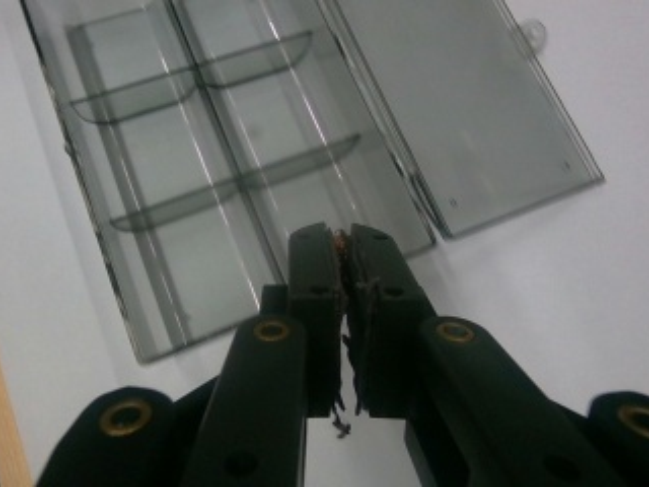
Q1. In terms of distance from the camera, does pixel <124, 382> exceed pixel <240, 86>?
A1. Nope

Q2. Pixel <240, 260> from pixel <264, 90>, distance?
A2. Approx. 91 mm

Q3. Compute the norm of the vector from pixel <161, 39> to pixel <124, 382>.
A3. Approx. 174 mm

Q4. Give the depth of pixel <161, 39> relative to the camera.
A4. Approx. 226 mm

